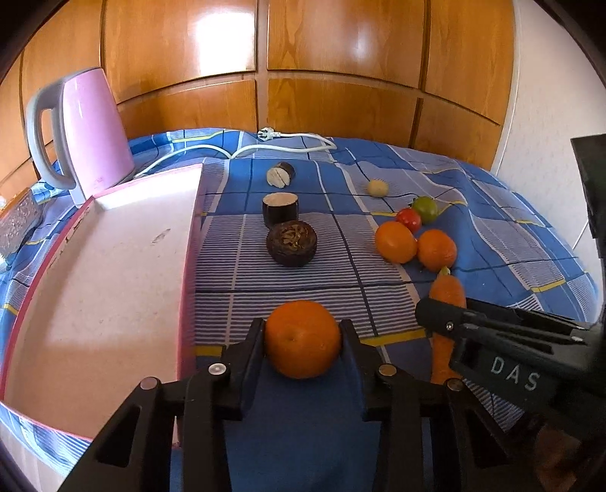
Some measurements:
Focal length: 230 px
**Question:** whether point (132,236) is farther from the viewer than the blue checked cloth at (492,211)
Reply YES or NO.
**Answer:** NO

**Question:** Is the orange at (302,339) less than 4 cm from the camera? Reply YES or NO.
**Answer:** NO

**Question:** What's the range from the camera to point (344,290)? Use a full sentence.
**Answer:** Measured from the camera, point (344,290) is 16.6 cm away.

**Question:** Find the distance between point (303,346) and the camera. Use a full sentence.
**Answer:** The camera is separated from point (303,346) by 9.8 cm.

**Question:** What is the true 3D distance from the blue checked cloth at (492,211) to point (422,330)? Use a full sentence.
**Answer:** The vector from the blue checked cloth at (492,211) to point (422,330) has a length of 33.4 cm.

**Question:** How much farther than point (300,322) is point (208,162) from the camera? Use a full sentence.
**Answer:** Relative to point (300,322), point (208,162) is further back by 20.5 cm.

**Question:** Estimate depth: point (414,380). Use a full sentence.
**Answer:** The estimated depth of point (414,380) from the camera is 6.7 cm.

